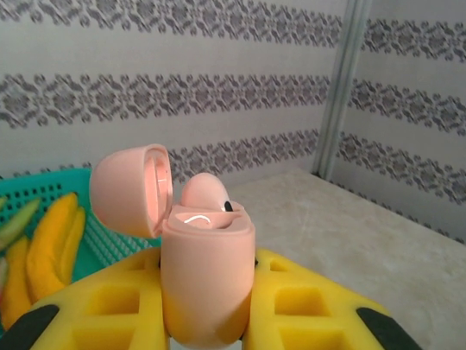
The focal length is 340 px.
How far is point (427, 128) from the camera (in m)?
0.694
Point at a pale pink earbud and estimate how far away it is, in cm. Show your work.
Position in the image: (204, 191)
Edge pixels: (184, 188), (227, 194)
Apparent span = sqrt((227 - 184)^2 + (194 - 188)^2) = 43 px
Physical span ≈ 1.2 cm
Depth = focal length * physical span / apparent span = 340 * 1.2 / 43 = 9.5 cm
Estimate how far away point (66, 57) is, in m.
0.456
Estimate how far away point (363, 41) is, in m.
0.779
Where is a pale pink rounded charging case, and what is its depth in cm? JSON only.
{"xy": [208, 242], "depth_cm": 6.6}
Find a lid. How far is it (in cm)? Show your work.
Position in the image: (132, 184)
Edge pixels: (131, 149), (131, 235)
Apparent span = 235 - 149 = 86 px
Physical span ≈ 2.1 cm
Depth = focal length * physical span / apparent span = 340 * 2.1 / 86 = 8.3 cm
